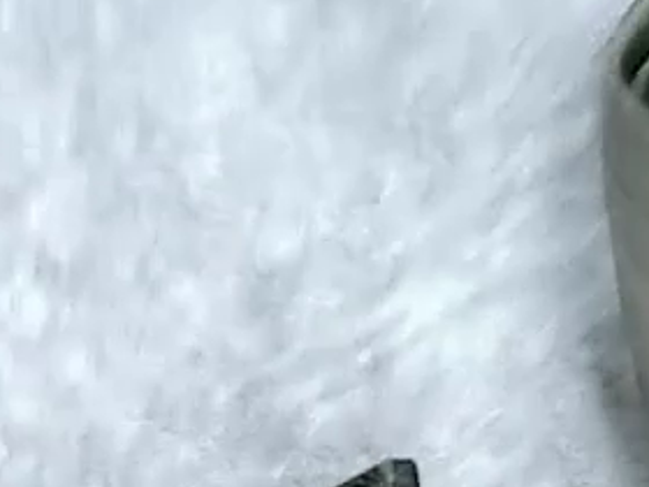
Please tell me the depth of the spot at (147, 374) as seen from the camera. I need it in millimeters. 196 millimeters.
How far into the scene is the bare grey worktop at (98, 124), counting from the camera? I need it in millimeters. 182 millimeters.
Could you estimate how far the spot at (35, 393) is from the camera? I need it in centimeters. 19.9 centimeters.
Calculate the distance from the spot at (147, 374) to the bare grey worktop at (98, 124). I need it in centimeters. 4.6 centimeters.
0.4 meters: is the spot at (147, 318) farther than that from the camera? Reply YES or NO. NO.
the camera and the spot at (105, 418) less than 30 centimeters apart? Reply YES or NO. YES.
